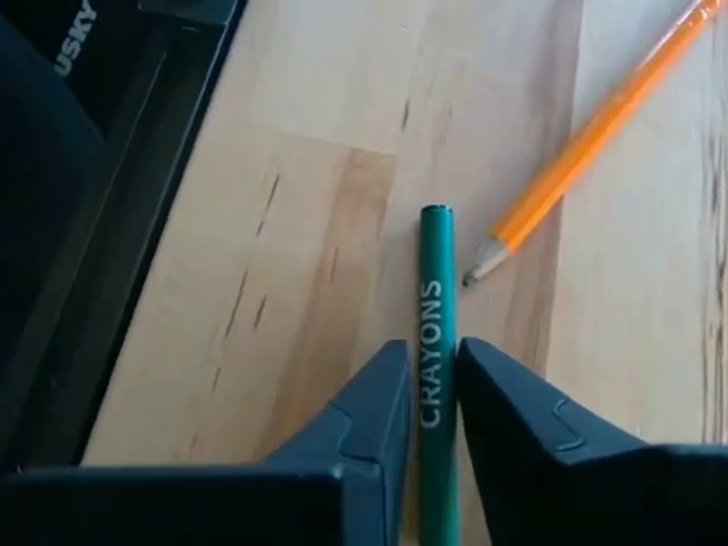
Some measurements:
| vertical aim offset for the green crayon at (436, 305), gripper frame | 1.9 centimeters up |
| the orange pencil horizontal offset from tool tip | 3.4 centimeters right |
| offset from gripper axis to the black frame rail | 5.7 centimeters left and 3.0 centimeters up |
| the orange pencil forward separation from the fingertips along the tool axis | 1.4 centimeters |
